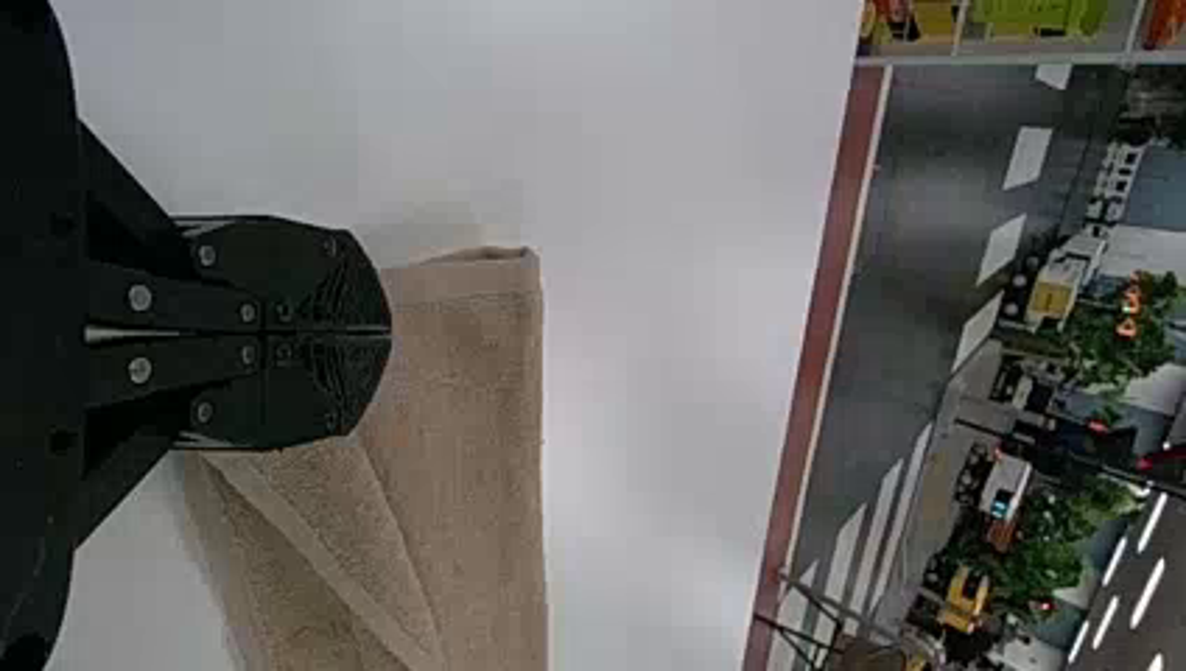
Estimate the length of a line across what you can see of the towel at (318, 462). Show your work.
Actual span ≈ 15.6 cm
Edges: (185, 465), (537, 459)
Span in pixels = √((537 − 185)² + (465 − 459)²) = 352 px
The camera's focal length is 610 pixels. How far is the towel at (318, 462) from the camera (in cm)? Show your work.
Distance = focal length × actual span / span in pixels = 610 × 15.6 / 352 = 27.0 cm
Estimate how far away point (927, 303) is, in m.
4.554
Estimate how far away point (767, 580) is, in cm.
355.2
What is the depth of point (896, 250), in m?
3.575
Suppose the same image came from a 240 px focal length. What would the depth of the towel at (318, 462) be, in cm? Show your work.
Distance = focal length × actual span / span in pixels = 240 × 15.6 / 352 = 10.6 cm
